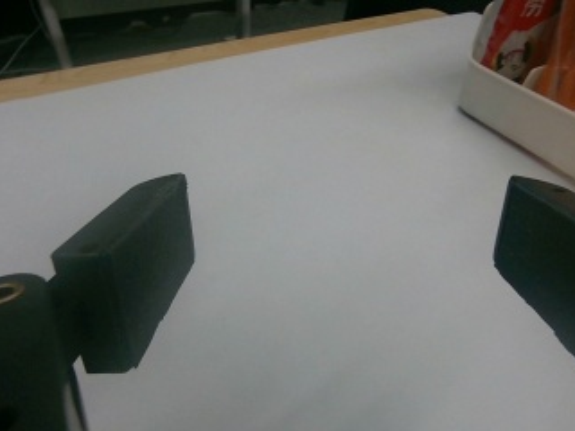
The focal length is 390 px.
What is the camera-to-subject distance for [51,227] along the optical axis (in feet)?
0.76

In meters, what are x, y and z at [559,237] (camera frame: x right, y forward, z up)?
(0.059, 0.079, -0.005)

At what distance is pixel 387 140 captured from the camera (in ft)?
1.06

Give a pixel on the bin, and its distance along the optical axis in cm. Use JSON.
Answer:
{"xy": [568, 142], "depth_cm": 28.4}

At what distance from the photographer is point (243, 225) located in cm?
24.4

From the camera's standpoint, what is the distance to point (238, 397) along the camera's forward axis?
0.559ft

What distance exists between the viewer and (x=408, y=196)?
0.28 metres

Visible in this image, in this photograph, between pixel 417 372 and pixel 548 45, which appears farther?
pixel 548 45

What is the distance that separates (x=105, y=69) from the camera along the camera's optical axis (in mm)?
386

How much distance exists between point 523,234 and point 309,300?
134mm

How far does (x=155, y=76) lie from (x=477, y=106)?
0.29 meters

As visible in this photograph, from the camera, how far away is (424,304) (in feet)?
0.69

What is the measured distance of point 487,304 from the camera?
214mm

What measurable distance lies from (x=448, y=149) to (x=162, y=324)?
25.8 centimetres

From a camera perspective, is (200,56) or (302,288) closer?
(302,288)

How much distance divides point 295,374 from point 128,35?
2170 millimetres

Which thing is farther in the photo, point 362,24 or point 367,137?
point 362,24

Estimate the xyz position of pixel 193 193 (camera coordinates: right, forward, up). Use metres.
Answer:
(-0.061, 0.260, 0.015)
